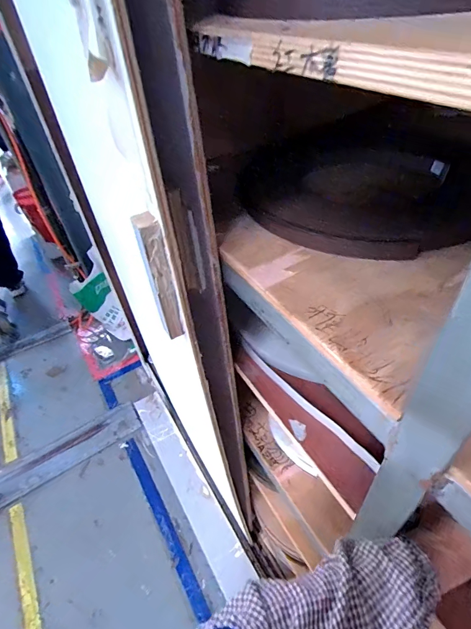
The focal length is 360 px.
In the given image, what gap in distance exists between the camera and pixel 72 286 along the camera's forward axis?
1690mm

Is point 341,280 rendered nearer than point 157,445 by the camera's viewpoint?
Yes

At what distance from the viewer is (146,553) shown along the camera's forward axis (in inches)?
50.33

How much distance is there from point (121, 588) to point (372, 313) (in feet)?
4.429

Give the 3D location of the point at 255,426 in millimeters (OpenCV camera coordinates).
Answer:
(41, 230, 751)

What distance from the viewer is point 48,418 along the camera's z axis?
5.379ft

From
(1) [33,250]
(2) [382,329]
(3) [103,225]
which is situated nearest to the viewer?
(2) [382,329]

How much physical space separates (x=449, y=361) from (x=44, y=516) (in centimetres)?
161.0

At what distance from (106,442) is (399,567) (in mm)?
1453

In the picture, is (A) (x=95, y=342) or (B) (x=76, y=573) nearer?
(B) (x=76, y=573)

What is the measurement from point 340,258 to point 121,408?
146.9cm

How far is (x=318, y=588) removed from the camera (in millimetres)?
305

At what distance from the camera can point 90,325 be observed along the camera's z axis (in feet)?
6.589

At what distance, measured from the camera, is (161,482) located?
1.417m

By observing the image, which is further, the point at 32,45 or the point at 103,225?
the point at 103,225

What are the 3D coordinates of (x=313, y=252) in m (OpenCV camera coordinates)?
(0.091, -0.072, 0.422)

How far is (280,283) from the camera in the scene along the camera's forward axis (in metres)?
0.385

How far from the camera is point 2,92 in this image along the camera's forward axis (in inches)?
59.19

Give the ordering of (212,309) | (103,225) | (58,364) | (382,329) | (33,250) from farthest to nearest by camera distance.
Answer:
(33,250) → (58,364) → (103,225) → (212,309) → (382,329)

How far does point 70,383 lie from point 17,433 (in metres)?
0.323

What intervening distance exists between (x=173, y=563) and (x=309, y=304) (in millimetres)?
1265

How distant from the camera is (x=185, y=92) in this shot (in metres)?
0.318

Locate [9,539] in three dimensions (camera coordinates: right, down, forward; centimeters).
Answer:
(-82.5, 82.1, 132.1)
